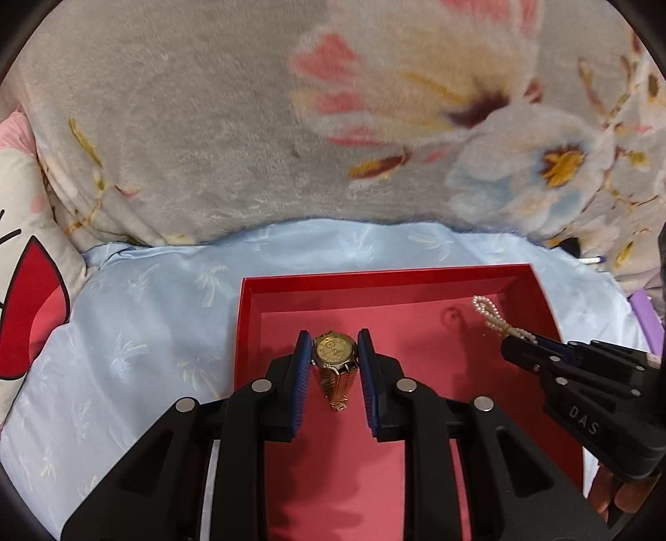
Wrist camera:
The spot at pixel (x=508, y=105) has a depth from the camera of 5.2 inches.
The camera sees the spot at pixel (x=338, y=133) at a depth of 7.0 inches.
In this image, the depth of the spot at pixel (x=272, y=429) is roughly 2.5 inches.
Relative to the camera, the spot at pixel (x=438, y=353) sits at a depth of 7.4 inches.
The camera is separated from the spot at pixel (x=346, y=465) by 5.4 inches.
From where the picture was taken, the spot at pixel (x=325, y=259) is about 9.7 inches away.
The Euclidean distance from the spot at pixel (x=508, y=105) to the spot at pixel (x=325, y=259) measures 8.6 inches.
